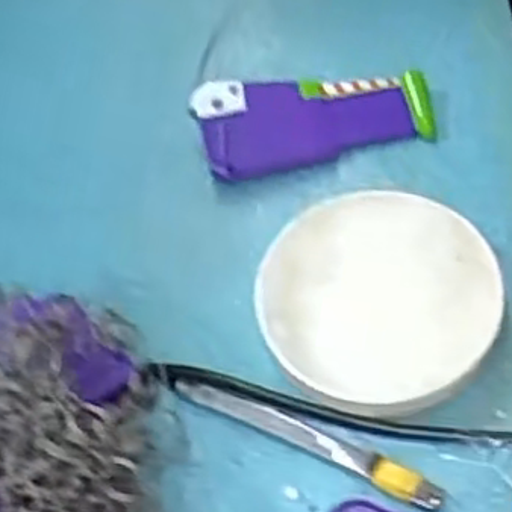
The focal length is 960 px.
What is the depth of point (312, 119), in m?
0.479
